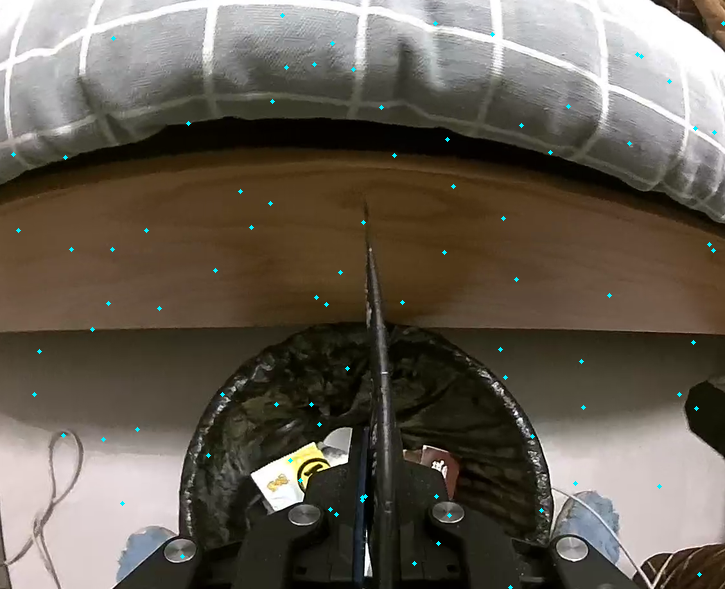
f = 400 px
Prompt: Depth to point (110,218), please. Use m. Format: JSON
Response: {"estimate_m": 0.180}

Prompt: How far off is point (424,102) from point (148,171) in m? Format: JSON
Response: {"estimate_m": 0.125}

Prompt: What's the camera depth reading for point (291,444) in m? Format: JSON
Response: {"estimate_m": 0.367}

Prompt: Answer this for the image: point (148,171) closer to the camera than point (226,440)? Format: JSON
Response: {"estimate": true}

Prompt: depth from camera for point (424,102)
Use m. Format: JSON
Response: {"estimate_m": 0.126}

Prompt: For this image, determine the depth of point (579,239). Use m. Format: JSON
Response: {"estimate_m": 0.216}

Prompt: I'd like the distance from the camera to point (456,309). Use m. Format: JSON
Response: {"estimate_m": 0.294}

